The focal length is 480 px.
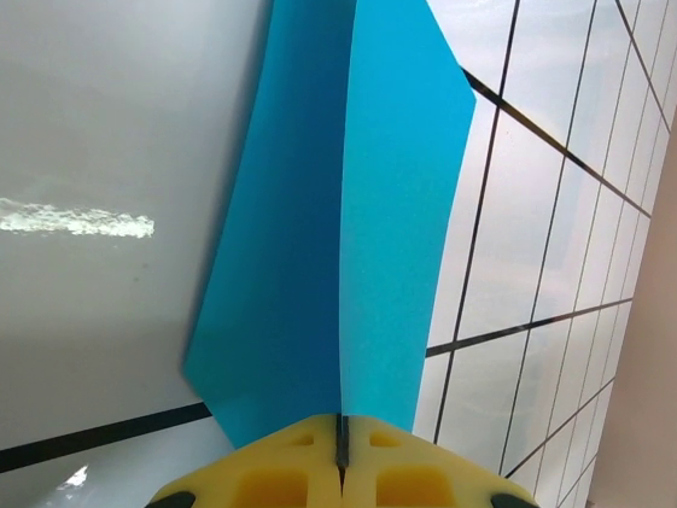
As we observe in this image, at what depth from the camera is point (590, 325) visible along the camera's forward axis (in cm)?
41.1

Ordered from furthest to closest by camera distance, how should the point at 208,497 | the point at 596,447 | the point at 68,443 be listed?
the point at 596,447 → the point at 68,443 → the point at 208,497

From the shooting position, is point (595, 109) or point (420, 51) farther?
point (595, 109)

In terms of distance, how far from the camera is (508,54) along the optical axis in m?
0.189

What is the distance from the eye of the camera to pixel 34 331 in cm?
7.4

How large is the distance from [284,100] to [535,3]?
0.495 feet

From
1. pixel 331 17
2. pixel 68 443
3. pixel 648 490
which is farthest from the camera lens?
pixel 648 490

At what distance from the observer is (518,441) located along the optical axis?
0.302m

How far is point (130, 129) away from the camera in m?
0.081

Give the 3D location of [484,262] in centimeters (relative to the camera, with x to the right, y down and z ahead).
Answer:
(6.3, 0.4, 20.7)

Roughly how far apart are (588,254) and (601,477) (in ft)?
1.582

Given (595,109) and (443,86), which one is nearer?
(443,86)

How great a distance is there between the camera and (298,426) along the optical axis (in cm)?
8.4

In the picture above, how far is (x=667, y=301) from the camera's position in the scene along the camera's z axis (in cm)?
62.4

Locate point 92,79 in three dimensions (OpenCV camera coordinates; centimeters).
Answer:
(-3.9, -2.8, 7.5)

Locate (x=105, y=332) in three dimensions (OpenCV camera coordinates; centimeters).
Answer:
(-4.1, 1.4, 8.3)

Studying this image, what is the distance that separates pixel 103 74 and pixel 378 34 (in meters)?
0.071

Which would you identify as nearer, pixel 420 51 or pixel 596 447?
pixel 420 51

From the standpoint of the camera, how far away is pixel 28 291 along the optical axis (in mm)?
73

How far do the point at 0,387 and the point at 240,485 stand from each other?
0.040 meters

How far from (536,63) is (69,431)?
220 millimetres

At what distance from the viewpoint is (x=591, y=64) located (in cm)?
27.5

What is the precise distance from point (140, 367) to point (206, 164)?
4.1cm
